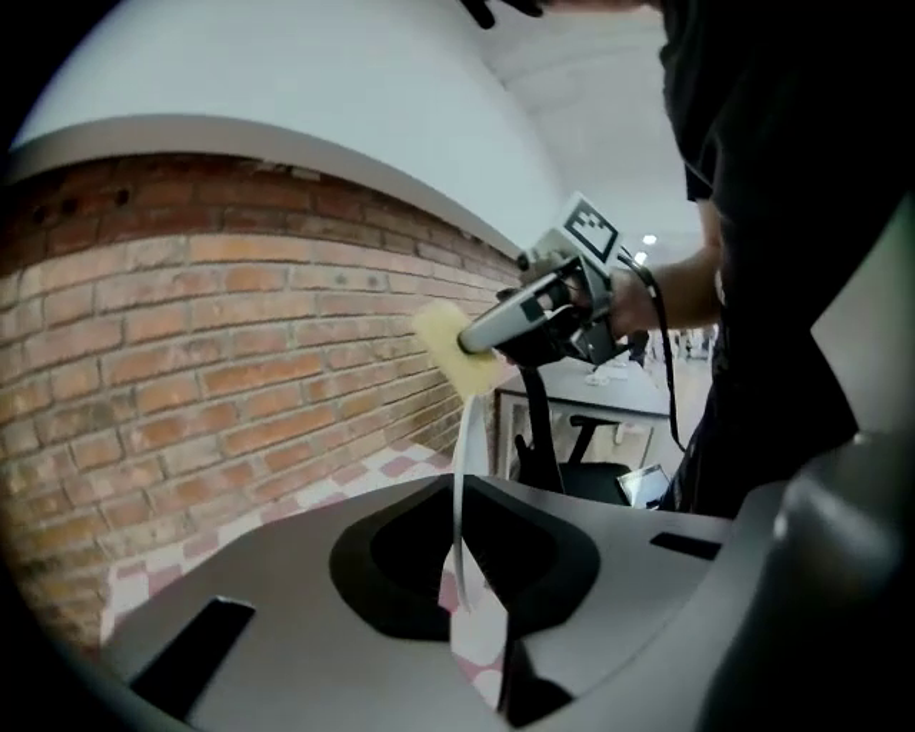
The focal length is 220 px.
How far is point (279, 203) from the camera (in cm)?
29.3
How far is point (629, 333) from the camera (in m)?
0.195
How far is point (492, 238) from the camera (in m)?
0.792
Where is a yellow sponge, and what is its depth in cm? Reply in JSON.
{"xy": [439, 320], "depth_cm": 18.3}
